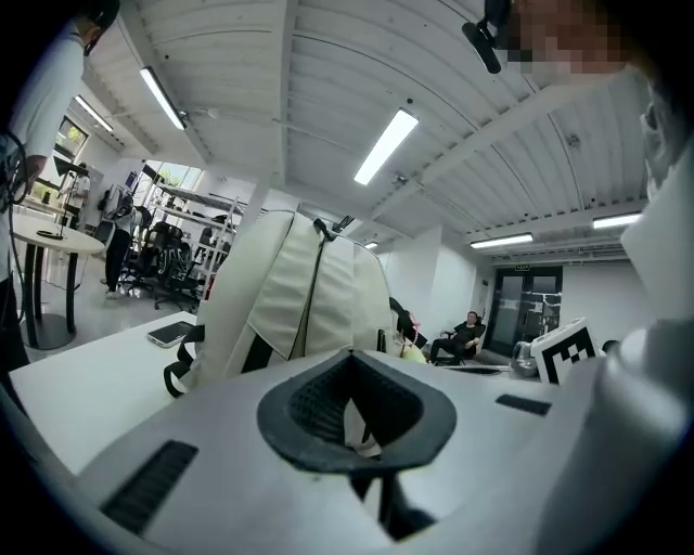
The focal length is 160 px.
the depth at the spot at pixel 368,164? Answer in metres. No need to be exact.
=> 1.7 m
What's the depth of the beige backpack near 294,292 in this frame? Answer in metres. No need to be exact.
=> 0.2 m
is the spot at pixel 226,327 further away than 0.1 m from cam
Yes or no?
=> Yes
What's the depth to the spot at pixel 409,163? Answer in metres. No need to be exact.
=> 2.0 m
